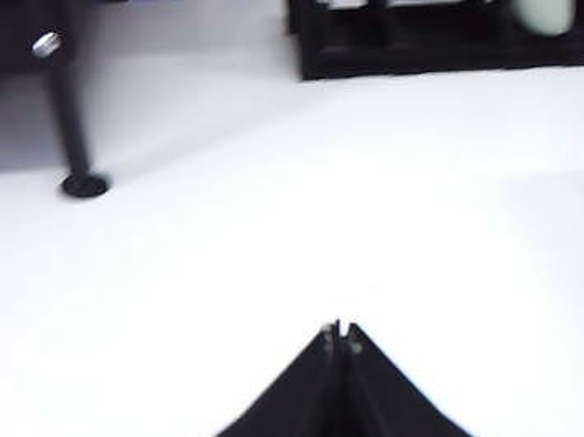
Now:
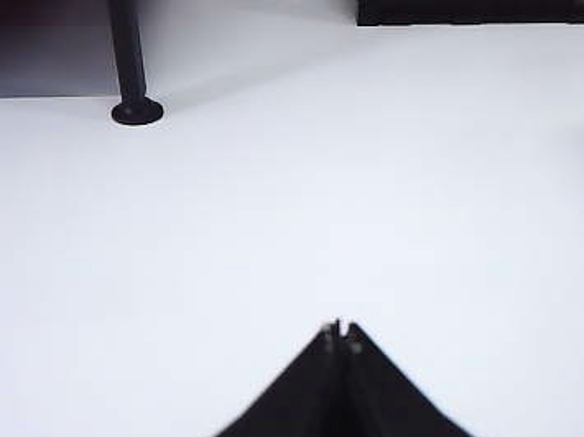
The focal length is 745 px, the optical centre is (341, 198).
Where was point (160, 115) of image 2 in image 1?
[108, 187]
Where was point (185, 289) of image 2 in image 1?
[132, 375]
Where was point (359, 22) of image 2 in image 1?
[303, 75]
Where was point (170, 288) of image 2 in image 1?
[118, 375]
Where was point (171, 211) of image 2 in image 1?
[119, 291]
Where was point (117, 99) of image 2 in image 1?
[66, 172]
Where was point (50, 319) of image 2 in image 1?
[0, 416]
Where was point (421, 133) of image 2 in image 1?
[361, 194]
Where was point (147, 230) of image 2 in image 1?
[95, 314]
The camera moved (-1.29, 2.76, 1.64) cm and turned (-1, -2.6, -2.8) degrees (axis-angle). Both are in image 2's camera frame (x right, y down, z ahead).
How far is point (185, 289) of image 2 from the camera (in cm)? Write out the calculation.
Match in image 1: (132, 375)
Lens distortion: small
Without the rotation = (132, 375) rotated by (1, 2.6, 2.8) degrees = (161, 350)
Parallax in y = 350 − 289 = 61 px
Pixels from centre = 350 − 198 = 152 px
Depth = (focal length × move down − pixels from centre × move ahead) / parallax = (745 × 2.76 − 152 × 1.64) / 61 = (2056.2 − 249.28) / 61 = 1806.92 / 61 = 29.6 cm
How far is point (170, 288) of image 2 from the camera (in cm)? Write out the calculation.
Match in image 1: (118, 375)
Lens distortion: small
Without the rotation = (118, 375) rotated by (1, 2.6, 2.8) degrees = (147, 349)
Parallax in y = 349 − 288 = 61 px
Pixels from centre = 349 − 198 = 151 px
Depth = (focal length × move down − pixels from centre × move ahead) / parallax = (745 × 2.76 − 151 × 1.64) / 61 = (2056.2 − 247.64) / 61 = 1808.56 / 61 = 29.6 cm
